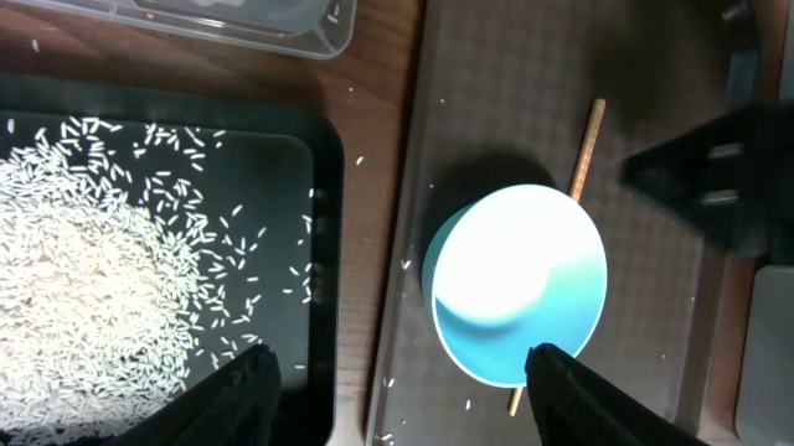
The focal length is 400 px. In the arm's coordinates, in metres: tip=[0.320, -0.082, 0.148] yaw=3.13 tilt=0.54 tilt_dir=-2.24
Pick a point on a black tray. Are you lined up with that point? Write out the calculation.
Black tray: pixel (277, 160)
Going straight down, the gripper lands at: (309, 269)
Error right in the picture ≈ -0.019 m
Error up in the picture ≈ 0.064 m
Picture right, in the arm's axes = (cos(yaw), sin(yaw)) = (cos(3.13), sin(3.13)) = (-1.000, 0.012)
Picture up, in the arm's axes = (-sin(yaw), cos(yaw)) = (-0.012, -1.000)
Move = error right × picture right + error up × picture up = -0.019 × (-1.000, 0.012) + 0.064 × (-0.012, -1.000) = (0.018, -0.064) m
New position = tip + move = (0.320, -0.082) + (0.018, -0.064) = (0.338, -0.146) m
Length of the move = √(0.018² + (-0.064)²) = 0.066 m
Lined up (within 0.02 m)? 0.066 ≥ 0.02, so no
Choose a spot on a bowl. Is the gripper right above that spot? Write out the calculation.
Bowl: pixel (514, 268)
Going straight down, the gripper lands at: (309, 269)
Error right in the picture ≈ 0.138 m
Error up in the picture ≈ -0.003 m
Picture right, in the arm's axes = (cos(yaw), sin(yaw)) = (cos(3.13), sin(3.13)) = (-1.000, 0.012)
Picture up, in the arm's axes = (-sin(yaw), cos(yaw)) = (-0.012, -1.000)
Move = error right × picture right + error up × picture up = 0.138 × (-1.000, 0.012) + (-0.003) × (-0.012, -1.000) = (-0.138, 0.005) m
New position = tip + move = (0.320, -0.082) + (-0.138, 0.005) = (0.182, -0.077) m
Length of the move = √((-0.138)² + 0.005²) = 0.138 m
Lined up (within 0.02 m)? 0.138 ≥ 0.02, so no
